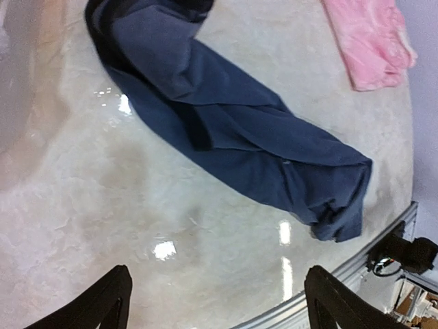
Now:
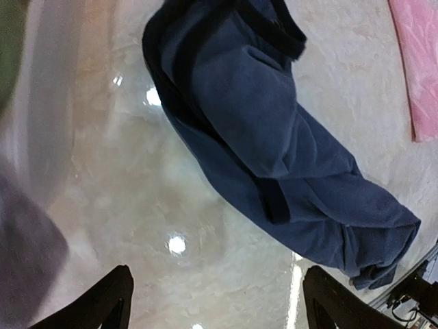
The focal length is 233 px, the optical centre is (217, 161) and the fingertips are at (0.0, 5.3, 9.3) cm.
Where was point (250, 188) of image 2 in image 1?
[172, 117]
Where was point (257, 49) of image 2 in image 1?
[166, 7]
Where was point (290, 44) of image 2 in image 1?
[193, 1]
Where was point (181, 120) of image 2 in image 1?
[112, 66]
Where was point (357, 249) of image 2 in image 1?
[304, 188]
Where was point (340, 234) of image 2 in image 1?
[278, 169]
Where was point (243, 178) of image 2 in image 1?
[165, 109]
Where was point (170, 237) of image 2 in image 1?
[110, 170]
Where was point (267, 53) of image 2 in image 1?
[175, 9]
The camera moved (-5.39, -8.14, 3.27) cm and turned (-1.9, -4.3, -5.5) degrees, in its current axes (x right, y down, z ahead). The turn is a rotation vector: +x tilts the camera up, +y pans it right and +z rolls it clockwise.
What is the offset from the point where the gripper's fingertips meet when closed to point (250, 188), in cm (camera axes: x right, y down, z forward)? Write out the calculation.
Same point in image 1: (172, 117)
Lens distortion: small
Without the rotation = (172, 117) rotated by (1.9, 4.3, 5.5) degrees = (194, 106)
Disparity in y = 106 − 188 = -82 px
Pixels from centre = 106 − 161 = -55 px
Depth = (focal length × move down − pixels from centre × move ahead) ÷ disparity = (233 × (-8.14) − (-55) × 3.27) ÷ (-82) = (-1896.62 − (-179.85)) ÷ (-82) = -1716.77 ÷ (-82) = 20.9 cm
Right of the camera = (x − centre x) × depth ÷ focal length = (250 − 217) × 20.9 ÷ 233 = 3.0 cm
Down from the camera = (y − centre y) × depth ÷ focal length = (188 − 161) × 20.9 ÷ 233 = 2.4 cm
Offset = (right, down, depth) − fingertips = (3.0, 2.4, 20.9) − (0.0, 5.3, 9.3) = (3.0, -2.9, 11.6) cm
Would closing now pinch that exact spot? no
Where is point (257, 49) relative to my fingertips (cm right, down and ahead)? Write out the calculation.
Same point in image 1: (166, 7)
Lens distortion: too large to triangulate
Depth by eye ≈ 17.8 cm
Right of the camera ≈ 3.4 cm
Down from the camera ≈ -9.3 cm
Offset = (right, down, depth) − fingertips = (3.4, -9.3, 17.8) − (0.0, 5.3, 9.3) = (3.4, -14.6, 8.5) cm
Would closing now pinch that exact spot? no
